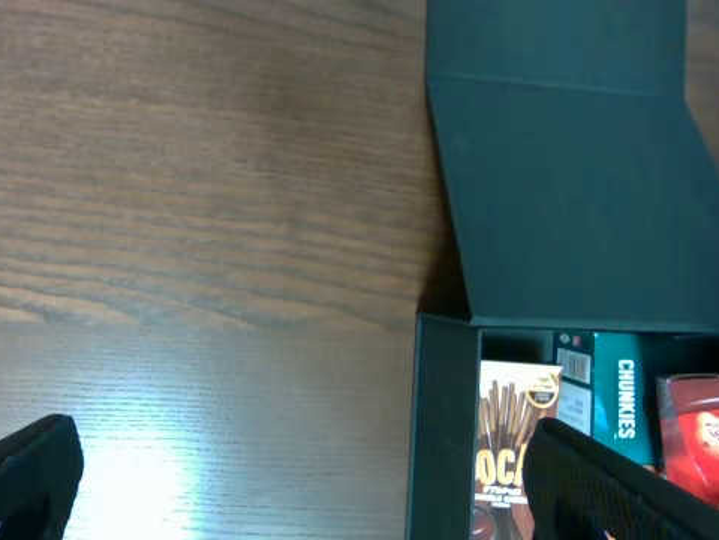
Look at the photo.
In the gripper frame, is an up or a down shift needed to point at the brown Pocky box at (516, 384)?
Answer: down
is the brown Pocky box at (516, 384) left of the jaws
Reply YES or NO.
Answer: NO
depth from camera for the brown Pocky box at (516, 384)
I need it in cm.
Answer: 30.7 centimetres
